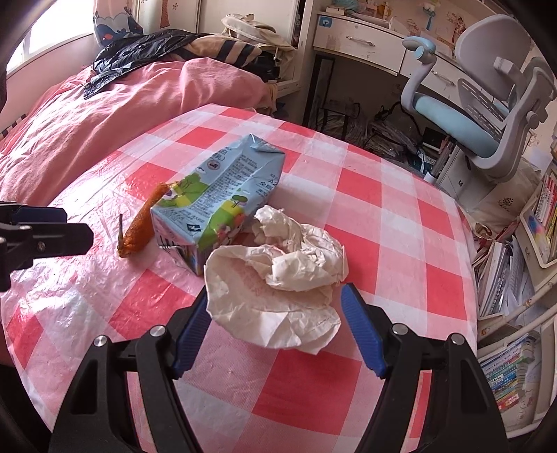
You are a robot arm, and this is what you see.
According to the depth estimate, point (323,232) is 0.157m from the camera.
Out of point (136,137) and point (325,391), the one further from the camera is point (136,137).
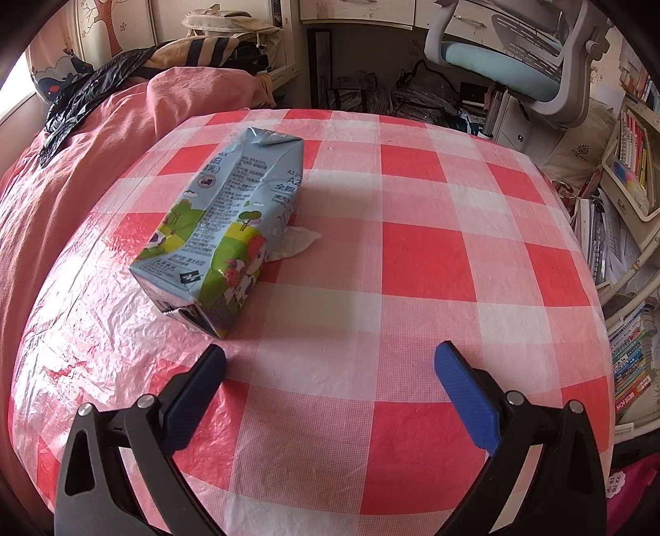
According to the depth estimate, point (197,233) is 0.109m from the camera.
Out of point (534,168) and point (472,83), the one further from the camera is point (472,83).
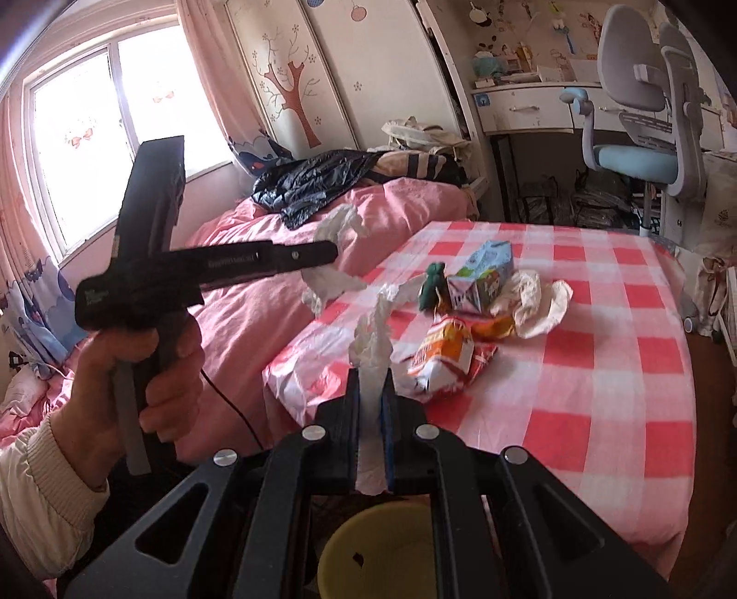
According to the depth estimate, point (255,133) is 1.292m from the camera.
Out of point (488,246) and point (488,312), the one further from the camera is point (488,246).
